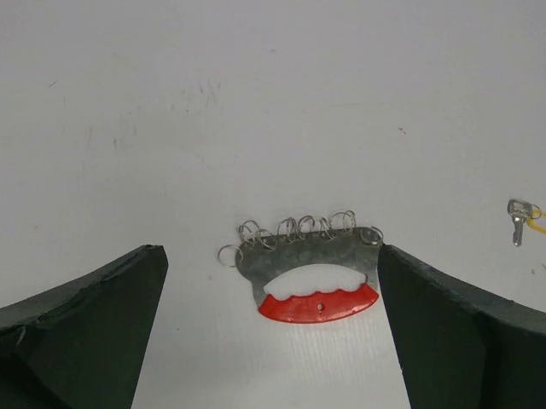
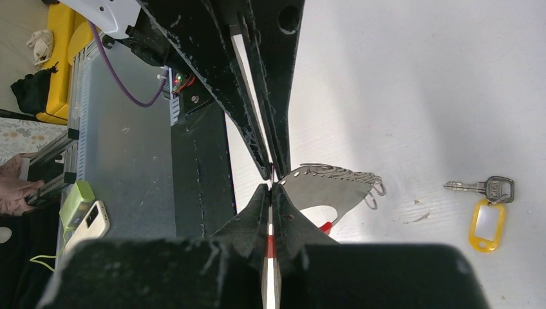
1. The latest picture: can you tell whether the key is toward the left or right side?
Right
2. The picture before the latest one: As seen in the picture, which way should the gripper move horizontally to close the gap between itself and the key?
Right
